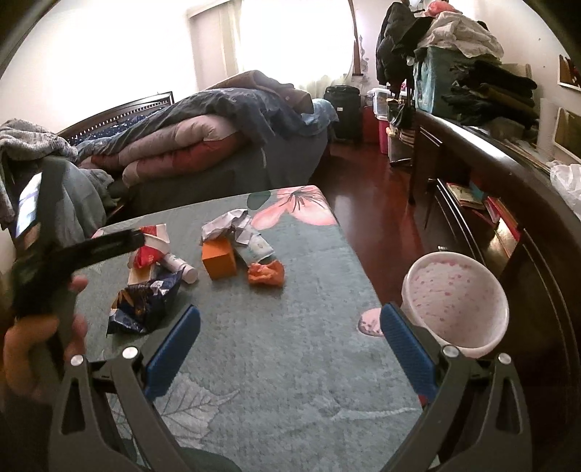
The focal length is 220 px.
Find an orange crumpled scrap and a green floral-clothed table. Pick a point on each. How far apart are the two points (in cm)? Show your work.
Orange crumpled scrap: at (267, 274), depth ≈ 24.2 cm
Green floral-clothed table: at (291, 363), depth ≈ 17.5 cm
Gap in the image plane ≈ 7.5 cm
Depth gap = 24.2 − 17.5 = 6.7 cm
Total distance = √(gap in the image plane² + depth gap²) = √(7.5² + 6.7²) = 10.1 cm
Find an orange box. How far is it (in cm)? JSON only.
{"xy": [220, 260], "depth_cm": 25.2}
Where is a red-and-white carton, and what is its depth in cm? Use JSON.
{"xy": [151, 251], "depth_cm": 24.9}
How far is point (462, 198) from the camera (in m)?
0.637
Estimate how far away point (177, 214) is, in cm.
41.9
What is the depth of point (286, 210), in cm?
38.3
